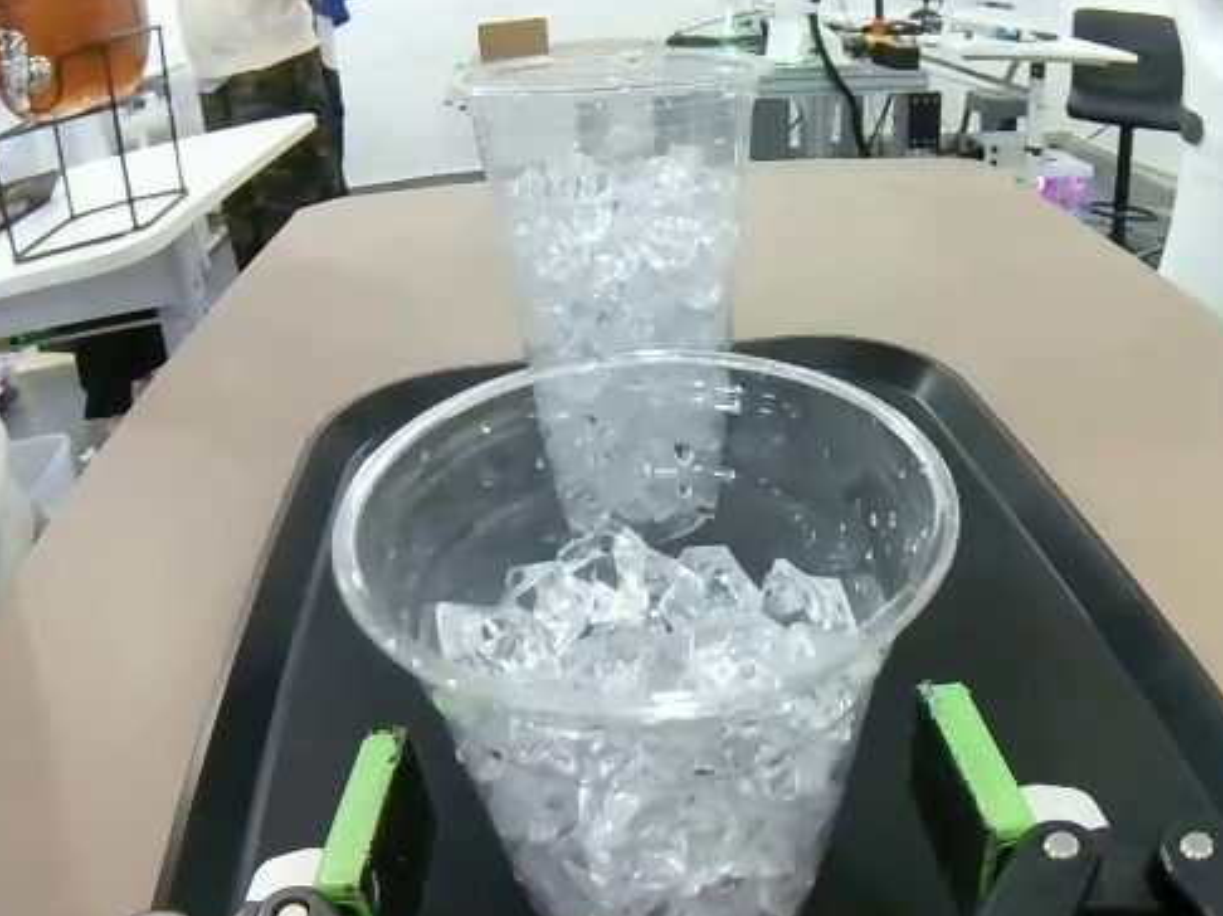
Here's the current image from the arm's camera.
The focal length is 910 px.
- In the camera view, which way is the iced cup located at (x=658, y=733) from the black tray located at (x=1098, y=705): left or right? Return JSON.
- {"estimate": "left"}
- Hey, can you tell me whether the iced cup is closer to the camera or farther from it than the black tray located at (x=1098, y=705)? Return JSON.
- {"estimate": "closer"}
- Hey, can you tell me if the iced cup is wider than 7 inches? Return JSON.
- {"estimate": false}
